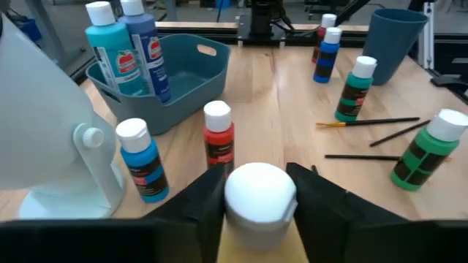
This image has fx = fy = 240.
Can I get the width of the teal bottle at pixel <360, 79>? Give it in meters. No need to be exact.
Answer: 0.03 meters
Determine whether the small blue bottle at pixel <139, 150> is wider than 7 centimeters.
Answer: no
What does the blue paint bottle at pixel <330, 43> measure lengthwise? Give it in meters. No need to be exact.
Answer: 0.10 meters
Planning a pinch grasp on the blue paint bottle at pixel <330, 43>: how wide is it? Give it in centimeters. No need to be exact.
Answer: 3 centimeters
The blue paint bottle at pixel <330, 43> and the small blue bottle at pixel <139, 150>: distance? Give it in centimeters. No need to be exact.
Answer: 38 centimeters
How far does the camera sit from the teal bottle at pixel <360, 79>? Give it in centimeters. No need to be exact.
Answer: 33 centimeters
